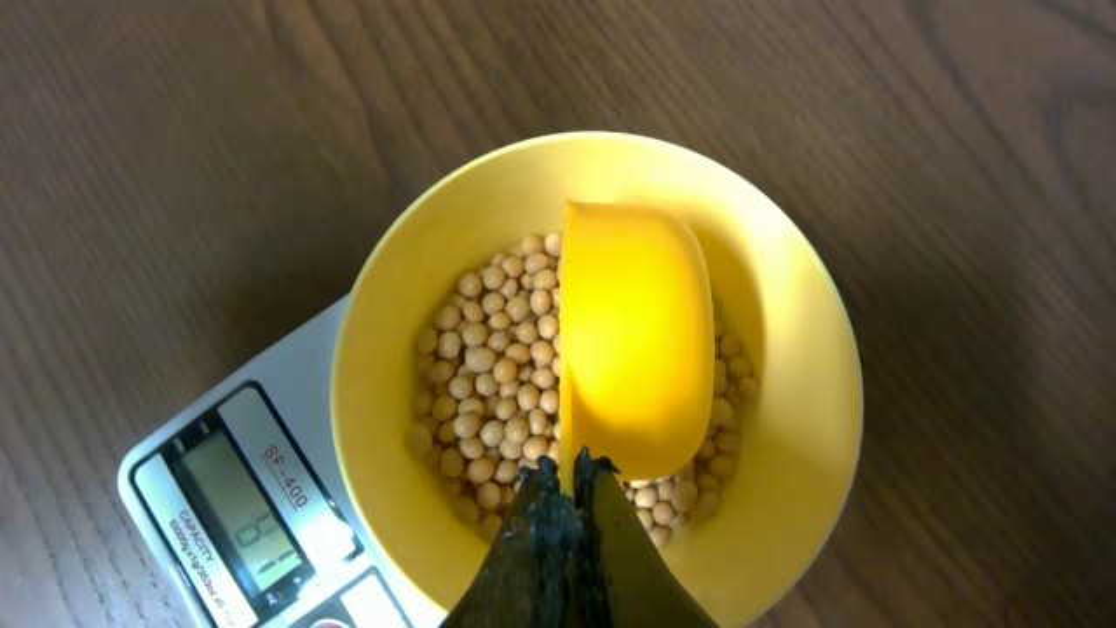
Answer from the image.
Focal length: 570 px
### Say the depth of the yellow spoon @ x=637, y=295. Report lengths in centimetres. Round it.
It's about 10 centimetres away.

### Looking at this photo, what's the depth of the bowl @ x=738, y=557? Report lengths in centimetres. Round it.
About 13 centimetres.

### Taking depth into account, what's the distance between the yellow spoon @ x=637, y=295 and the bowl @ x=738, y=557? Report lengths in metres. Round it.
Straight line: 0.07 metres.

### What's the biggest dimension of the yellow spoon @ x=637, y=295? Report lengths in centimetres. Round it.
It's about 5 centimetres long.

